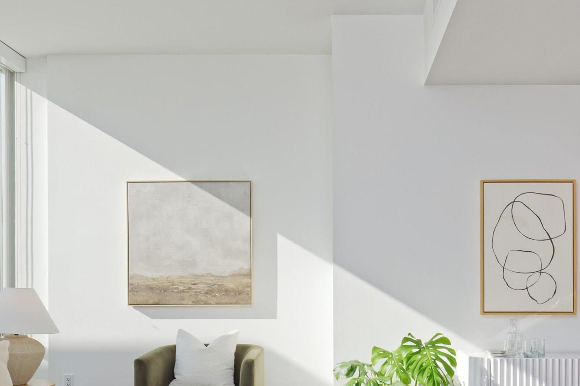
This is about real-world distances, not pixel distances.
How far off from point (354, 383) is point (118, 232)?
230 centimetres

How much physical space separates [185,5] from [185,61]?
0.92 meters

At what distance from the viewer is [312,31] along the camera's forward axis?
15.7 ft

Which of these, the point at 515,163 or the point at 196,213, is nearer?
the point at 515,163

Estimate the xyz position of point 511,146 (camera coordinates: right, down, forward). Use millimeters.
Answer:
(1460, -296, 4339)

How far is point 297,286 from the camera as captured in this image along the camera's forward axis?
16.4 feet

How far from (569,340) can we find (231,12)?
306cm

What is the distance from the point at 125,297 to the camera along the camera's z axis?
5097mm

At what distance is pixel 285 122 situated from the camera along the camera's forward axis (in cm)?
518

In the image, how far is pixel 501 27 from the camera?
3368mm

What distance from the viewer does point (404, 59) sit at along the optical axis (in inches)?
175

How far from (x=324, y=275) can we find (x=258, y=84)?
1541 millimetres

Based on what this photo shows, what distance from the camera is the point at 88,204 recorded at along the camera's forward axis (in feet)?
17.1

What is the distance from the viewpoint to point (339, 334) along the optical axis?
4249mm

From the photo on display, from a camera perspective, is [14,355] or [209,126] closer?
[14,355]

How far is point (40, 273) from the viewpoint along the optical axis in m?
5.20

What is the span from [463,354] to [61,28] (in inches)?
139

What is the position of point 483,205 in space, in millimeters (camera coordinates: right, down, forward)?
(1274, 88, 4286)

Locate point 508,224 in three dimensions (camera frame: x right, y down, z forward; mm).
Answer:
(1431, 214, 4255)

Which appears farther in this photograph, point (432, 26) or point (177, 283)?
point (177, 283)

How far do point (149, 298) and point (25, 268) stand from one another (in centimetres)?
103
